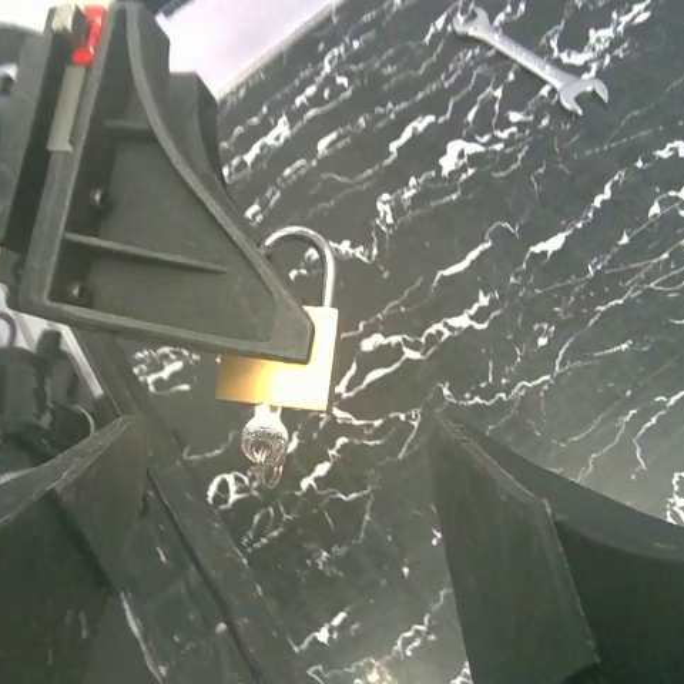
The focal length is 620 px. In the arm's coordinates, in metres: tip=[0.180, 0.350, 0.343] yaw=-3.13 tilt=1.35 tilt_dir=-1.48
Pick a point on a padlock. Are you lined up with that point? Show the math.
Padlock: pixel (258, 381)
Going straight down, the gripper lands at: (433, 573)
Gap right in the image ≈ -0.013 m
Gap up in the image ≈ 0.023 m
Image right, in the arm's axes = (cos(yaw), sin(yaw)) = (cos(-3.13), sin(-3.13)) = (-1.000, -0.012)
Image up, in the arm's axes = (-sin(yaw), cos(yaw)) = (0.012, -1.000)
Move = gap right × image right + gap up × image up = -0.013 × (-1.000, -0.012) + 0.023 × (0.012, -1.000) = (0.013, -0.023) m
Target = tip + move = (0.180, 0.350) + (0.013, -0.023) = (0.193, 0.327) m
Length of the move = √(0.013² + (-0.023)²) = 0.026 m
Lined up (within 0.02 m)? 0.026 ≥ 0.02, so no
